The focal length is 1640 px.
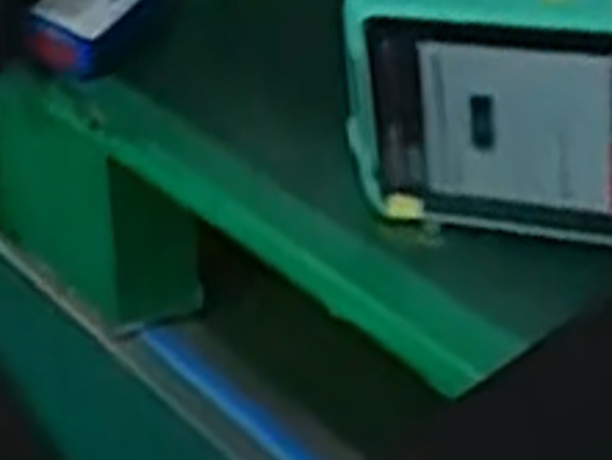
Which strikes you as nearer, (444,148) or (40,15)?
(444,148)

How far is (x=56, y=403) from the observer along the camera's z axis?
2.115 feet

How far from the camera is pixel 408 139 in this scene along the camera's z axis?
0.504m

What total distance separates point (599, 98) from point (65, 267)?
0.870 feet

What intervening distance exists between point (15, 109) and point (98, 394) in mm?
118

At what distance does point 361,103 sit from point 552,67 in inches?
2.52

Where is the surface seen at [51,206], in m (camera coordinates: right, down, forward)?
(-0.101, -0.009, 0.647)

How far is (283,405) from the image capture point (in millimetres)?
661

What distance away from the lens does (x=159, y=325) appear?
649 millimetres

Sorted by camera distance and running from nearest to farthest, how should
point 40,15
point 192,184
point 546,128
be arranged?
1. point 546,128
2. point 192,184
3. point 40,15

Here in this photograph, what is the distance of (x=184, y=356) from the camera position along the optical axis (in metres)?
0.653

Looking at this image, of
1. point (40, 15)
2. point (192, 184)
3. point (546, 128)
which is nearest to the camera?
point (546, 128)

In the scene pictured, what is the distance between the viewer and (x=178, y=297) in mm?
638

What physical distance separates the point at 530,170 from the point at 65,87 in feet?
0.656

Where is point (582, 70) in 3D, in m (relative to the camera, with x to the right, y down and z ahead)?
(0.076, -0.044, 0.461)

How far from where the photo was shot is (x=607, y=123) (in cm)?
46.6

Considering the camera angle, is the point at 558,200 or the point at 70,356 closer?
the point at 558,200

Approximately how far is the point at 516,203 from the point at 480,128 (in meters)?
0.026

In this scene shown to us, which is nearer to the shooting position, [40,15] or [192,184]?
[192,184]

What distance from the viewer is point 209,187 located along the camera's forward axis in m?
0.537

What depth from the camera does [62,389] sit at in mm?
645

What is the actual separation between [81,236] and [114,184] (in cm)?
4.5

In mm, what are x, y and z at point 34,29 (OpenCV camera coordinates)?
(-102, -76, 611)
